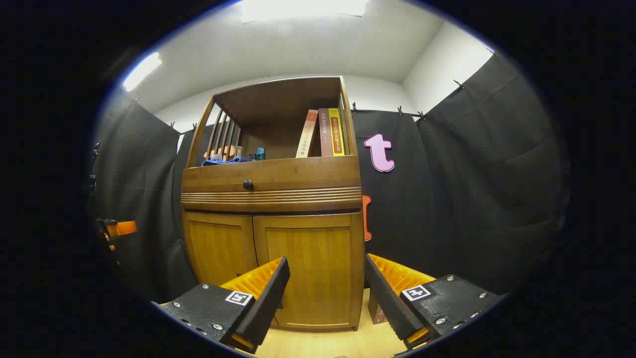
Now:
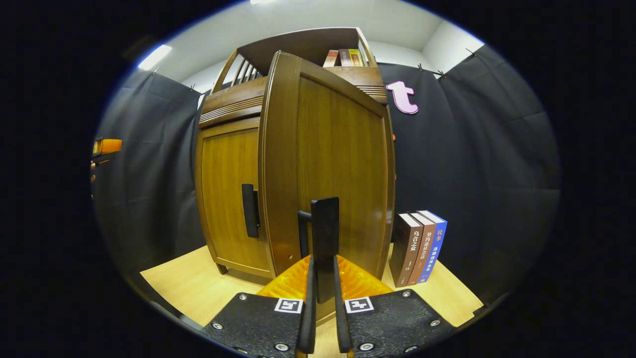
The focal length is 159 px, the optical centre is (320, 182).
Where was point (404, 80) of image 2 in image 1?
[383, 132]
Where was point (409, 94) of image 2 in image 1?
[387, 149]
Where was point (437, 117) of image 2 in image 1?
[412, 170]
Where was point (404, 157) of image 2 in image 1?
[378, 216]
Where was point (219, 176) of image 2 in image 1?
[211, 259]
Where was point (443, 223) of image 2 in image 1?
hidden
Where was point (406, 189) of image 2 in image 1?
[380, 244]
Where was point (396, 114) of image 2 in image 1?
[372, 174]
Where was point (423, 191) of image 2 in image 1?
[396, 244]
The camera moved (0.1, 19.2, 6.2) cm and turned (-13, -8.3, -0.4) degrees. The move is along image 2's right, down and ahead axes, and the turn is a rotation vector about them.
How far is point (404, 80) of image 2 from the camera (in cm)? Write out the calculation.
In image 1: (383, 132)
Lens distortion: too large to triangulate
Depth ~ 76.5 cm
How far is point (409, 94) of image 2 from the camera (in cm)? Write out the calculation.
In image 1: (387, 149)
Lens distortion: too large to triangulate
Depth ~ 76.7 cm
